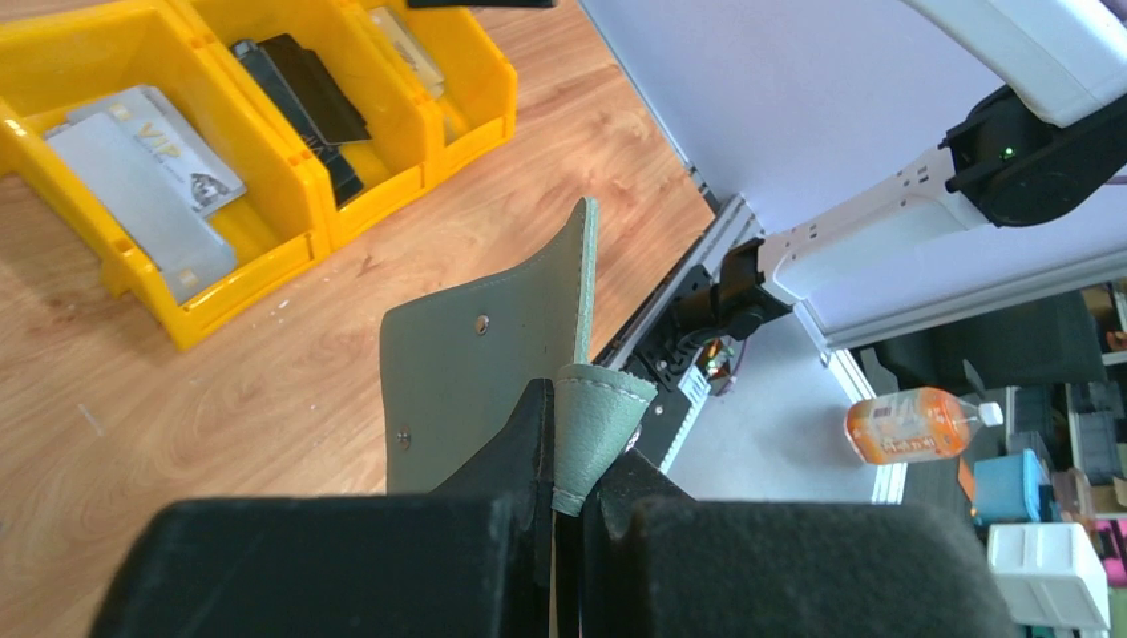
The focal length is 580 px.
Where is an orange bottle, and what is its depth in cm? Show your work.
Location: (909, 425)
Opposite edges: (920, 388), (928, 458)
Size in pixels = sqrt((928 - 920)**2 + (458 - 388)**2) = 70 px
Actual size ~ 10.5 cm
Depth = focal length * actual size / size in pixels = 580 * 10.5 / 70 = 87.0 cm
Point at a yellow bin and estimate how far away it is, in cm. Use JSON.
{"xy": [92, 52], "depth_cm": 33.3}
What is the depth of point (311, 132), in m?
0.433
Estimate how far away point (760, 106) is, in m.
0.831
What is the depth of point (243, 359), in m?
0.389
